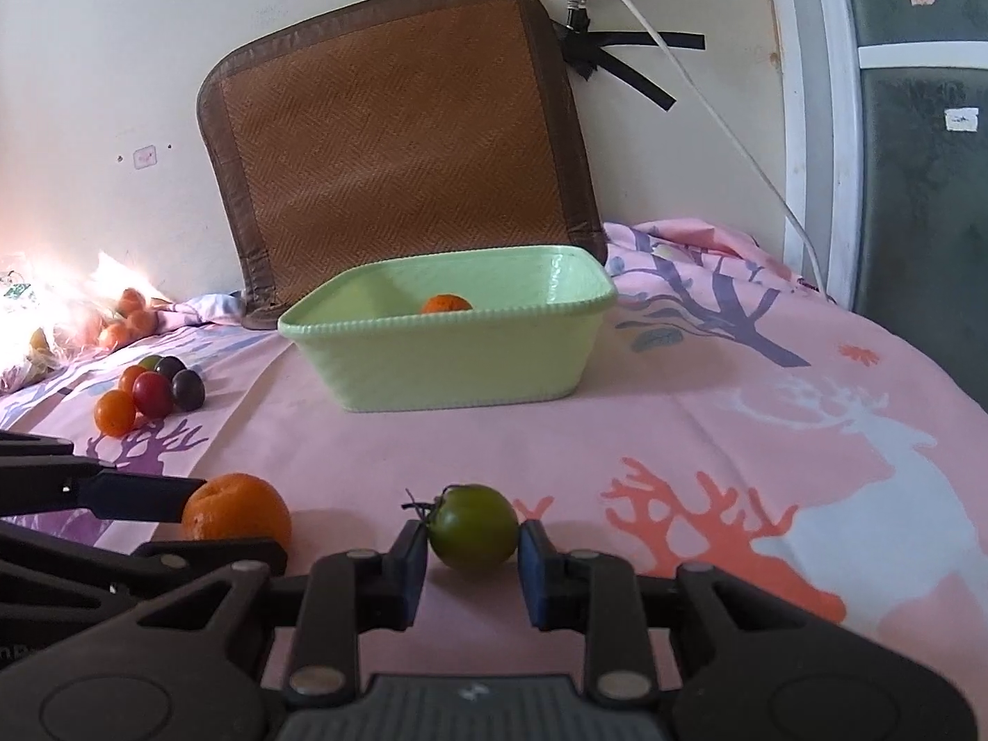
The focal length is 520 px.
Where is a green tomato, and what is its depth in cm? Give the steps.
Pixel: (472, 523)
Opposite edges: (473, 484), (473, 571)
Size in pixels = 571 - 484 = 87 px
Real size ≈ 2.4 cm
Distance = focal length × real size / size in pixels = 520 × 2.4 / 87 = 14.3 cm
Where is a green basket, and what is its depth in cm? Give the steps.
Pixel: (522, 345)
Opposite edges: (296, 343), (601, 317)
Size in pixels = √((601 - 296)² + (343 - 317)²) = 306 px
Real size ≈ 14.5 cm
Distance = focal length × real size / size in pixels = 520 × 14.5 / 306 = 24.6 cm
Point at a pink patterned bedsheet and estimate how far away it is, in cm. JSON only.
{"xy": [746, 426], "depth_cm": 21.7}
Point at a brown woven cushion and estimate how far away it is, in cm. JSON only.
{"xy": [414, 121], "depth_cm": 46.0}
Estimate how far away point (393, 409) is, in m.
0.27
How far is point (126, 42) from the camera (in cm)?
39.8
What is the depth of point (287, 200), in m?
0.50
